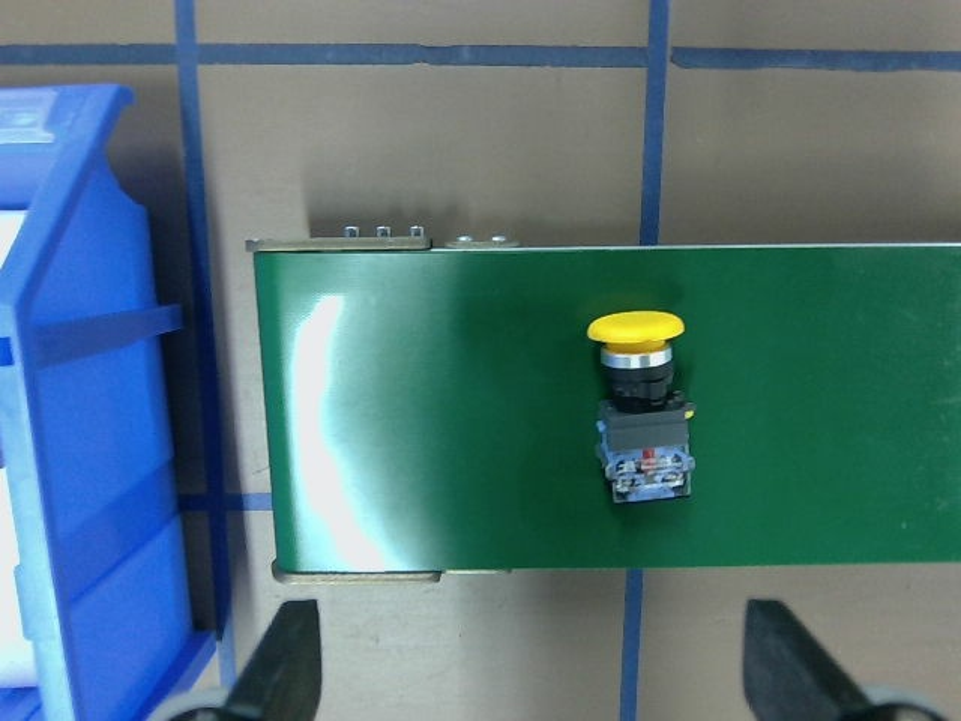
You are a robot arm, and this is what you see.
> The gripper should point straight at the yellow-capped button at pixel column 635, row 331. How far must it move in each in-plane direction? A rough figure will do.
right by 2 inches; up by 2 inches
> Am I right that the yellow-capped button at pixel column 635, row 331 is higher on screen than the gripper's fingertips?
yes
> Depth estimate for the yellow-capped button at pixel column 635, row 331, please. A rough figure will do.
about 12 inches
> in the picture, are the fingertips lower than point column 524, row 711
no
